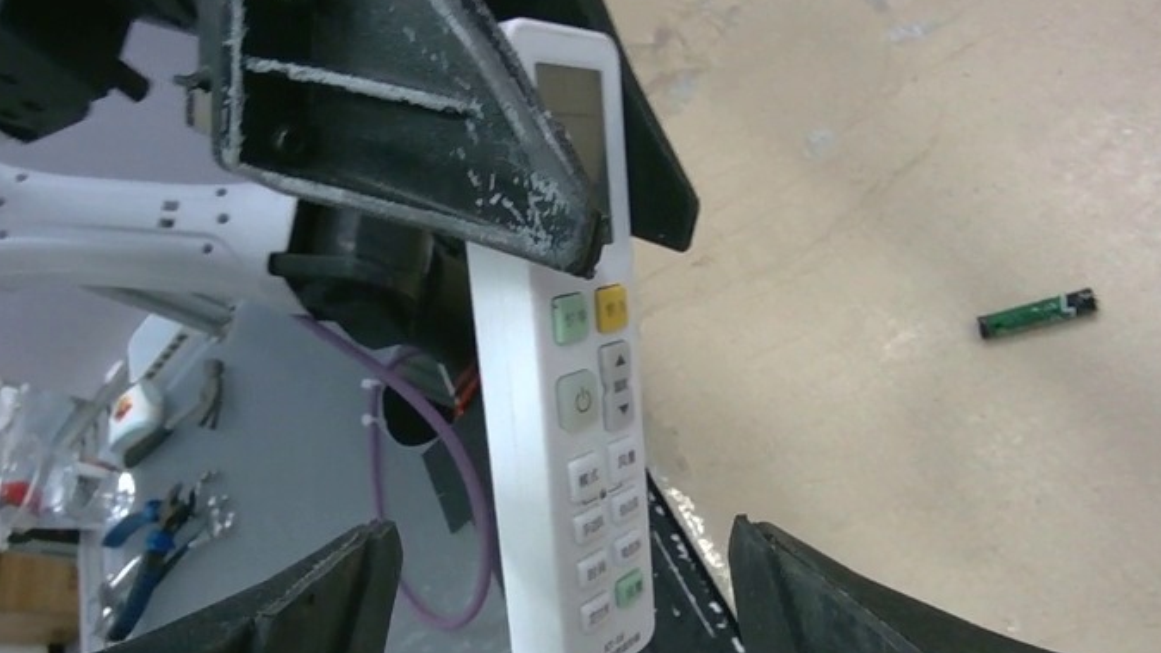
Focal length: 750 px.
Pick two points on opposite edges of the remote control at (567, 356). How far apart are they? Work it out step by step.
Physical size ≈ 3.7 cm
Edge pixels: (479, 362), (636, 352)
Apparent size = √((636 − 479)² + (362 − 352)²) = 157 px
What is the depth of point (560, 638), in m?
0.168
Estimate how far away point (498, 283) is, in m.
0.156
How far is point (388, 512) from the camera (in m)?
0.512
